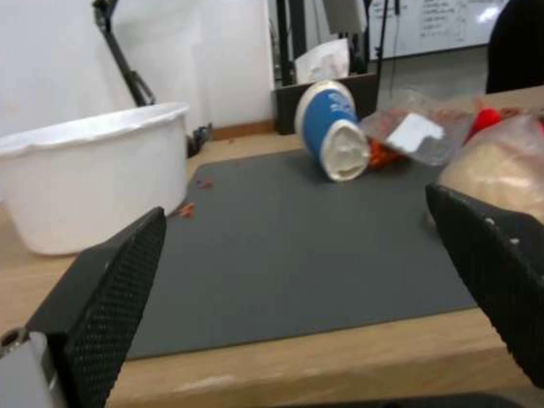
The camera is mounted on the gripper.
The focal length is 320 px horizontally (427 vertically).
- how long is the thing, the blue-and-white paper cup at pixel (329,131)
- Approx. 12.6 cm.
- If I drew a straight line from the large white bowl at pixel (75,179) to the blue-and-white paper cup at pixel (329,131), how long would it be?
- Approx. 26.8 cm.
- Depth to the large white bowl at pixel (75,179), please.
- Approx. 28.7 cm.
